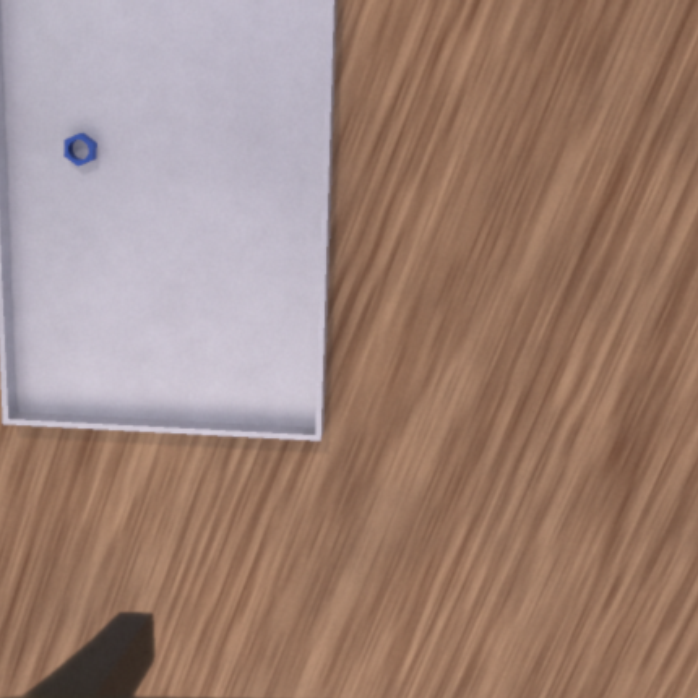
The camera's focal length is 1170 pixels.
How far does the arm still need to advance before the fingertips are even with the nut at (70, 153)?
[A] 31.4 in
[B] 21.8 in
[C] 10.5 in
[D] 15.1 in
C
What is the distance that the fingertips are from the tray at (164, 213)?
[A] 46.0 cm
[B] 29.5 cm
B
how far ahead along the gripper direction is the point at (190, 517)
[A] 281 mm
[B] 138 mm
A
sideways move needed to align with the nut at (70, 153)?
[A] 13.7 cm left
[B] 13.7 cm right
A
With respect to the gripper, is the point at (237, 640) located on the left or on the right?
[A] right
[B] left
B
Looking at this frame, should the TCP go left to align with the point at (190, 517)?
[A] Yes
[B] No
A
